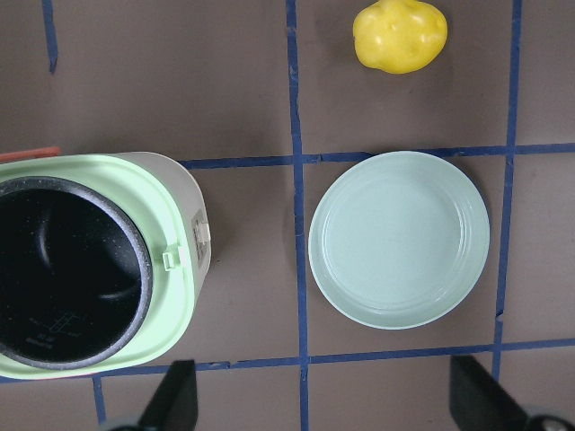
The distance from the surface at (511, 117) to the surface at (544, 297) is 22.1 centimeters.
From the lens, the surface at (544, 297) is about 49.9 centimeters away.
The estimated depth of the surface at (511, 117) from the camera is 45.5 centimeters.
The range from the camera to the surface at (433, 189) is 45.5 centimeters.
